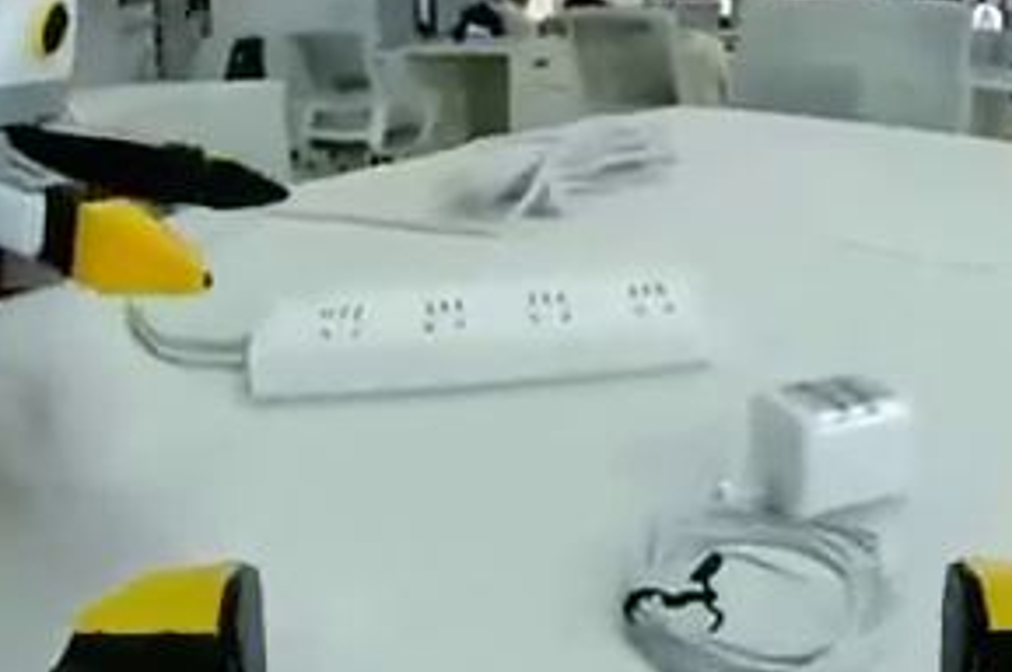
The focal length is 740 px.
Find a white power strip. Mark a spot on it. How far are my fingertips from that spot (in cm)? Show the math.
Where the fingertips would meet: at (666, 561), depth ≈ 12.8 cm
White power strip: at (618, 323), depth ≈ 32.3 cm
Ahead = object depth - fingertip depth = 32.3 - 12.8 = 19.5 cm
Right of the fingertips ≈ -0.6 cm
Down from the fingertips ≈ -2.7 cm
Straight-line distance = √(ahead² + right² + down²) = √(19.5² + (-0.6)² + (-2.7)²) = 19.7 cm
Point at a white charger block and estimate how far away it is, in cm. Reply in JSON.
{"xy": [835, 439], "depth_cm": 20.9}
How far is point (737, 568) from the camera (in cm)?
19.9
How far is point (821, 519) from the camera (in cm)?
21.3
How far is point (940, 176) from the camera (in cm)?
71.4
